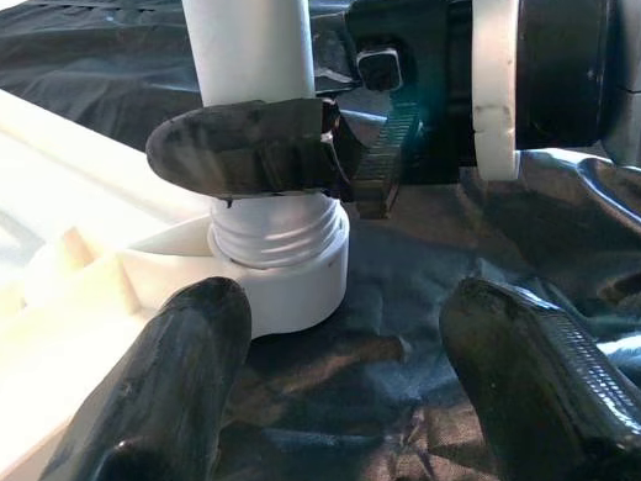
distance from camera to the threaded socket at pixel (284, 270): 6.0 inches.
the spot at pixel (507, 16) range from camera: 4.3 inches.
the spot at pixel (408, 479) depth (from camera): 5.2 inches.
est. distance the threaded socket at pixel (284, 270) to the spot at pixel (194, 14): 3.0 inches.
